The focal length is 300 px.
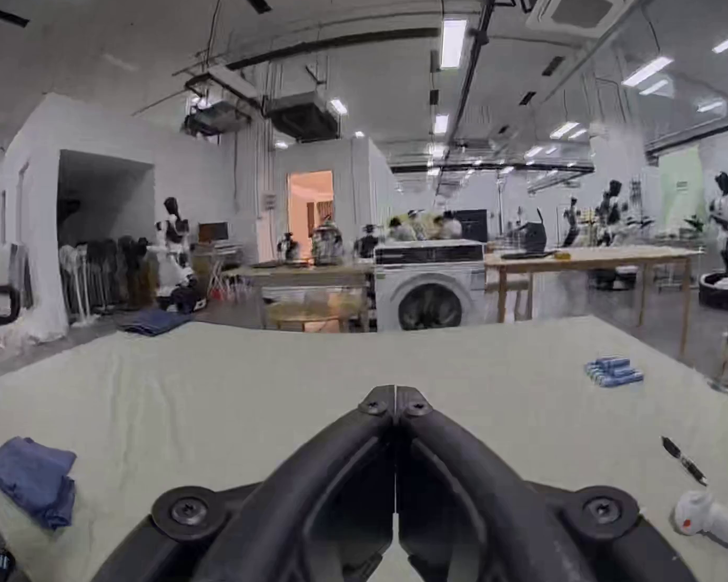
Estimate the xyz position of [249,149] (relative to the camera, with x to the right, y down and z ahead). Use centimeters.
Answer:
(-261.6, -305.5, 586.6)

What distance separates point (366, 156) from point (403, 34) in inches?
127.54

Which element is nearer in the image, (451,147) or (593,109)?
(593,109)

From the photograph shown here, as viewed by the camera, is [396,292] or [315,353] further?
[396,292]

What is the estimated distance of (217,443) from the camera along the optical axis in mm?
496

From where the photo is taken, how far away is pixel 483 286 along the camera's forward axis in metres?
1.507

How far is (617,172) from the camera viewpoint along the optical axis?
14.272 ft

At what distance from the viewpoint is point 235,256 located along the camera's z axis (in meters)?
5.898

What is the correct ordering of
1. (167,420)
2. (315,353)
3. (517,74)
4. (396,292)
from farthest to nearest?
(517,74), (396,292), (315,353), (167,420)

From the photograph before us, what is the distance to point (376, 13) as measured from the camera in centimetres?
370.2

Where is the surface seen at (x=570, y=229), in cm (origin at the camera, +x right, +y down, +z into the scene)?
(450.7, -126.1, 540.0)

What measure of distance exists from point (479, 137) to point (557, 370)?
8986 mm

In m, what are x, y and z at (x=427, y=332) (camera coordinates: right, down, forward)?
(0.229, 0.153, 1.061)

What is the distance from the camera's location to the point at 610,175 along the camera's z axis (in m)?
4.460

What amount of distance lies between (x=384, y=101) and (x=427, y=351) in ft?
30.158

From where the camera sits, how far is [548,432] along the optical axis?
0.443 meters

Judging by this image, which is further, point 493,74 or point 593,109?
point 493,74

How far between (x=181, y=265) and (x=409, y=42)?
6.423 metres

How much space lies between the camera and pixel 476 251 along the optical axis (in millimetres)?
1482

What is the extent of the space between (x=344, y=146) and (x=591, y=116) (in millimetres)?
5784

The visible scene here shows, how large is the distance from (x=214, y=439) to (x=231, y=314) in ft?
11.430

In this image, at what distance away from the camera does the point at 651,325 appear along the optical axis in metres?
1.895

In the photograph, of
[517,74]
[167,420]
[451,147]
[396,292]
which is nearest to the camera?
[167,420]
